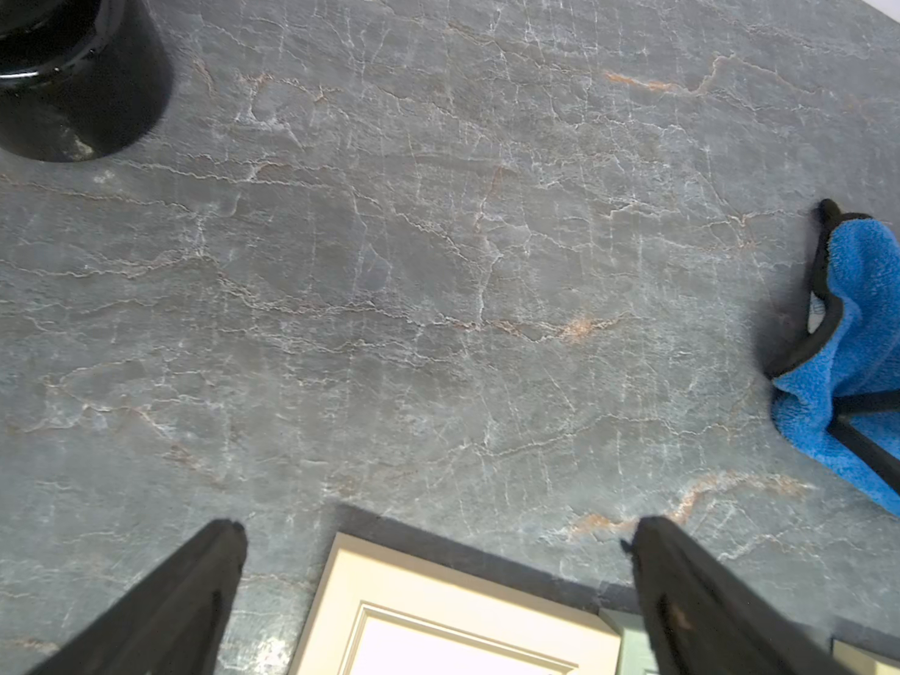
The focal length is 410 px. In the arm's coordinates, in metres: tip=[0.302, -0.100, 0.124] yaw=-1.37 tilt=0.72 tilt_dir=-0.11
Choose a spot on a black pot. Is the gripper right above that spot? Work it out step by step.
Black pot: pixel (28, 75)
Where the gripper would land: (367, 468)
Error right in the picture ≈ -0.132 m
Error up in the picture ≈ 0.137 m
Picture right, in the arm's axes = (cos(yaw), sin(yaw)) = (cos(-1.37), sin(-1.37)) = (0.199, -0.980)
Picture up, in the arm's axes = (-sin(yaw), cos(yaw)) = (0.980, 0.199)
Move = error right * picture right + error up * picture up = -0.132 * (0.199, -0.980) + 0.137 * (0.980, 0.199) = (0.108, 0.157) m
Goal = tip + move = (0.302, -0.100) + (0.108, 0.157) = (0.410, 0.057) m
Length of the move = sqrt(0.108^2 + 0.157^2) = 0.191 m
Lined up (within 0.02 m)? 0.191 >= 0.02, so no
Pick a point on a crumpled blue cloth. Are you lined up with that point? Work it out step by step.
Crumpled blue cloth: pixel (884, 328)
Where the gripper would land: (367, 468)
Error right in the picture ≈ 0.318 m
Error up in the picture ≈ 0.071 m
Picture right, in the arm's axes = (cos(yaw), sin(yaw)) = (cos(-1.37), sin(-1.37)) = (0.199, -0.980)
Picture up, in the arm's axes = (-sin(yaw), cos(yaw)) = (0.980, 0.199)
Move = error right * picture right + error up * picture up = 0.318 * (0.199, -0.980) + 0.071 * (0.980, 0.199) = (0.133, -0.298) m
Goal = tip + move = (0.302, -0.100) + (0.133, -0.298) = (0.435, -0.398) m
Length of the move = sqrt(0.133^2 + (-0.298)^2) = 0.326 m
Lined up (within 0.02 m)? 0.326 >= 0.02, so no
